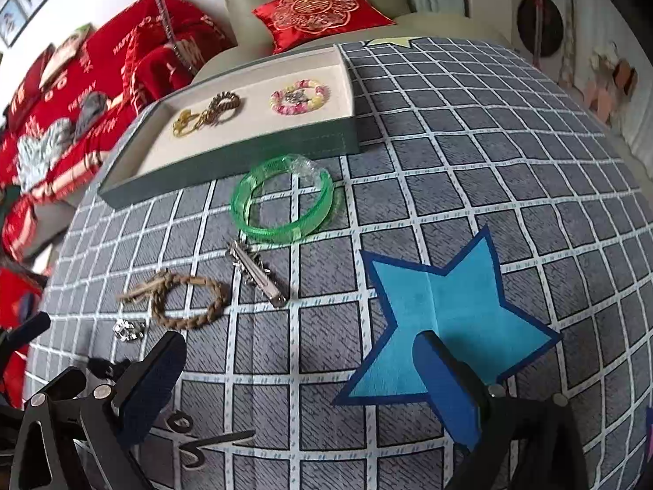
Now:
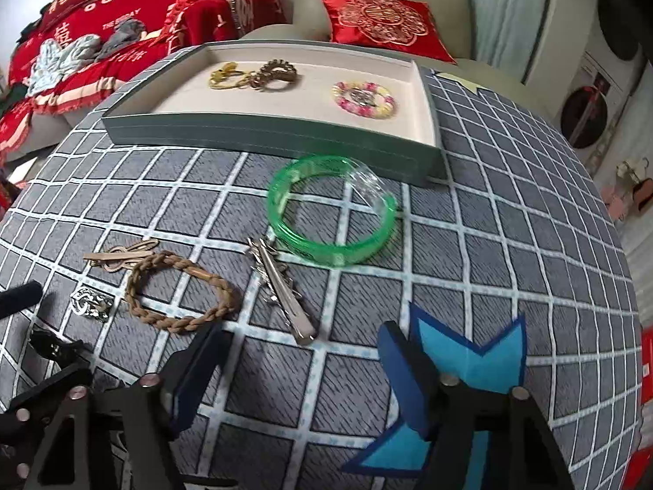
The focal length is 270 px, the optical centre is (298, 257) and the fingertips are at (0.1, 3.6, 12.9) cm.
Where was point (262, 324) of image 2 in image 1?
[248, 301]
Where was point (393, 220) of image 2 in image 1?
[333, 189]
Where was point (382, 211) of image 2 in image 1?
[321, 186]
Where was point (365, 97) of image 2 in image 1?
[297, 96]
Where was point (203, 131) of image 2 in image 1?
[179, 176]
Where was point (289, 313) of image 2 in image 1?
[262, 288]
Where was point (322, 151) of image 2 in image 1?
[269, 157]
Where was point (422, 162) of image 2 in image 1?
[347, 133]
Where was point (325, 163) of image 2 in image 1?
[269, 166]
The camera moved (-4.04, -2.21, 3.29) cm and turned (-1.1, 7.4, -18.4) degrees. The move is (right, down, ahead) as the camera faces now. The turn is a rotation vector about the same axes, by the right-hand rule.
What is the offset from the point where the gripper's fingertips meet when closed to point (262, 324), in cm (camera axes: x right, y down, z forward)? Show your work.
Same point in image 1: (248, 301)
Lens distortion: small
Without the rotation = (248, 301) rotated by (1.1, -7.4, 18.4) degrees = (201, 273)
Shift in x = 201 - 262 = -61 px
Pixels from centre = 201 - 298 = -97 px
Depth = (focal length × move right - pixels from centre × move ahead) / shift = (270 × (-4.04) - (-97) × 3.29) / (-61) = (-1090.8 - (-319.13)) / (-61) = -771.67 / (-61) = 12.7 cm
Right of the camera = (x - centre x) × depth / focal length = (262 - 298) × 12.7 / 270 = -1.7 cm
Down from the camera = (y - centre y) × depth / focal length = (324 - 257) × 12.7 / 270 = 3.2 cm
From the fingertips = (right, down, depth) - fingertips = (-1.7, 3.2, 12.7) - (0.1, 3.6, 12.9) = (-1.8, -0.4, -0.2) cm
Would the fingertips close on that exact spot? yes
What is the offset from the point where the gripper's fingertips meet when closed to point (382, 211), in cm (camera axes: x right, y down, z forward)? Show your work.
Same point in image 1: (321, 186)
Lens distortion: small
Without the rotation = (321, 186) rotated by (1.1, -7.4, 18.4) degrees = (309, 186)
Shift in x = 309 - 382 = -73 px
Pixels from centre = 309 - 298 = 11 px
Depth = (focal length × move right - pixels from centre × move ahead) / shift = (270 × (-4.04) - 11 × 3.29) / (-73) = (-1090.8 - 36.19) / (-73) = -1126.99 / (-73) = 15.4 cm
Right of the camera ≈ 5.1 cm
Down from the camera ≈ -2.7 cm
From the fingertips = (right, down, depth) - fingertips = (5.1, -2.7, 15.4) - (0.1, 3.6, 12.9) = (5.0, -6.3, 2.5) cm
Would the fingertips close on that exact spot? no
